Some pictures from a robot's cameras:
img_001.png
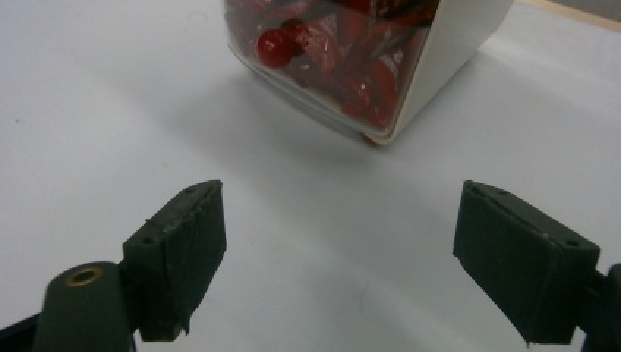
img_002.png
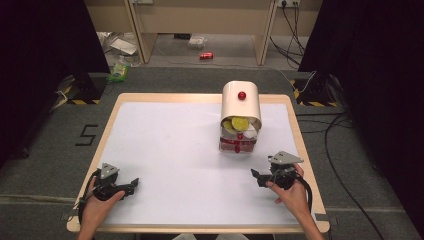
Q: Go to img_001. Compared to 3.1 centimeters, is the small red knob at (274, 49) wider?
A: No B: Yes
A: A
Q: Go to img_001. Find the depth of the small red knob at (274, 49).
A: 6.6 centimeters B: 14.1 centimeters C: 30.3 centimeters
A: B
